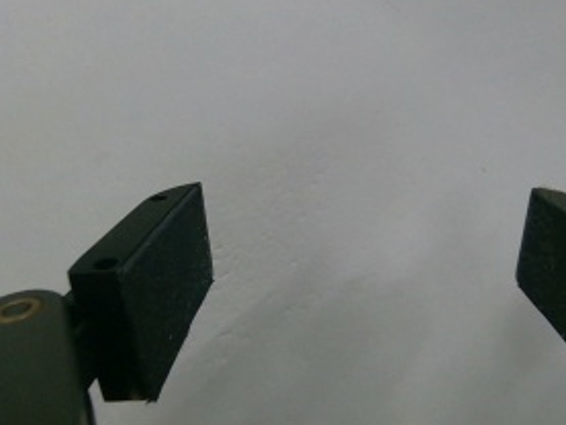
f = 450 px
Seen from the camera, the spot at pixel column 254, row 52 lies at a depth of 185 mm.
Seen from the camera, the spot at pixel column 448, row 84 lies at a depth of 163 mm.
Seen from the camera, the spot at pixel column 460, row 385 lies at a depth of 114 mm.
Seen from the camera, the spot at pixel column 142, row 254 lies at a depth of 78 mm.
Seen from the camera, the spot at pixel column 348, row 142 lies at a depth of 157 mm.
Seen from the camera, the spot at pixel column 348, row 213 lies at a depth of 144 mm.
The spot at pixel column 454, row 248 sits 132 mm from the camera.
